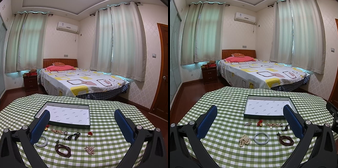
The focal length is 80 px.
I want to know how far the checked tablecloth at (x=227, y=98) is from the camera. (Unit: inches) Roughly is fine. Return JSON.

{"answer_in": 24}

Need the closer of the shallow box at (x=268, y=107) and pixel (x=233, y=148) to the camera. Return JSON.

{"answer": "pixel (x=233, y=148)"}

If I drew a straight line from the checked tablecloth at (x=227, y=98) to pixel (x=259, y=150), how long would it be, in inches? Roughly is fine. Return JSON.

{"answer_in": 18}

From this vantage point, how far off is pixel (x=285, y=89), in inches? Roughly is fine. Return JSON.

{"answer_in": 41}

